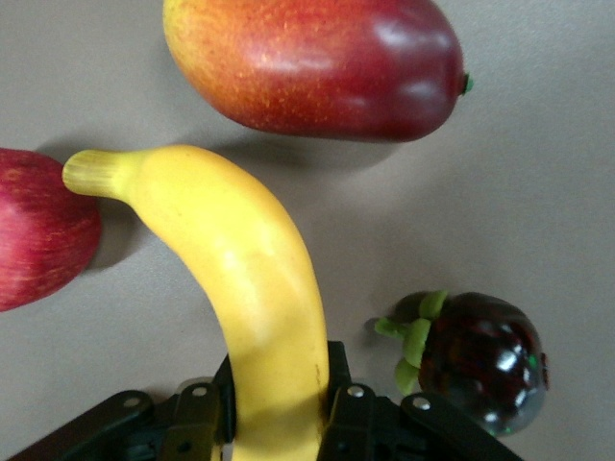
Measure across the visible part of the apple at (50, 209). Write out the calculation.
True span ≈ 5.9 cm
Opposite edges: (50, 158), (50, 294)
Apparent span = 294 − 158 = 136 px
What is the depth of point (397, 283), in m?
0.198
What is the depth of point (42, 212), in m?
0.144
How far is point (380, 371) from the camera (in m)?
0.207
